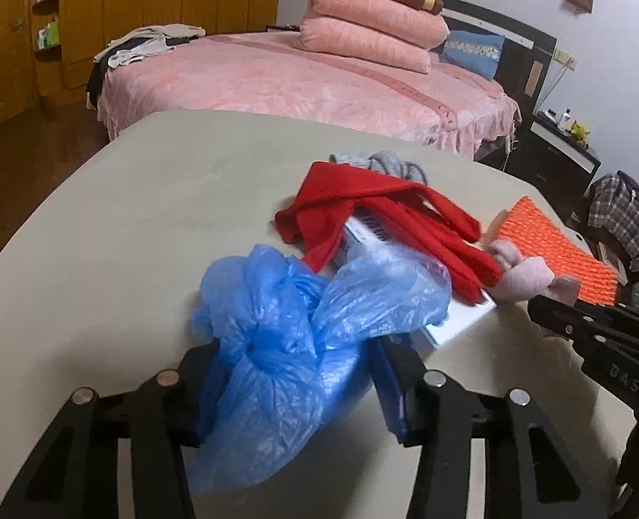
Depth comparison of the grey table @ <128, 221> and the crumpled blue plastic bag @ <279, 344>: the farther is the grey table.
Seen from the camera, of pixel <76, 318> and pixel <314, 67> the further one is pixel <314, 67>.
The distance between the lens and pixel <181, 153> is 259 mm.
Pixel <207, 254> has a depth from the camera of 179 mm.
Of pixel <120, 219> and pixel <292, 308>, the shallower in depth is pixel <292, 308>.
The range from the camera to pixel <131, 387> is 114 mm.
